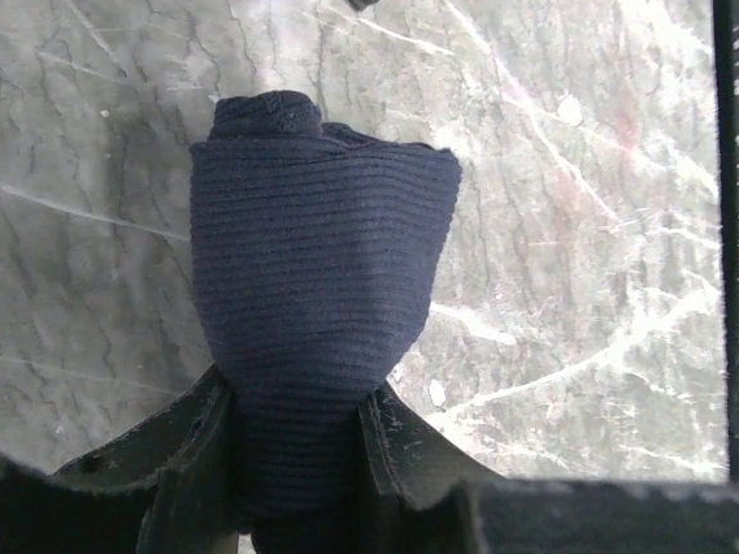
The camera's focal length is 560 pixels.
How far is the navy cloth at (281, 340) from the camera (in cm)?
11.0
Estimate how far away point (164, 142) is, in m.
0.145
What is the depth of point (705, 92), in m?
0.213
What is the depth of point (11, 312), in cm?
13.4
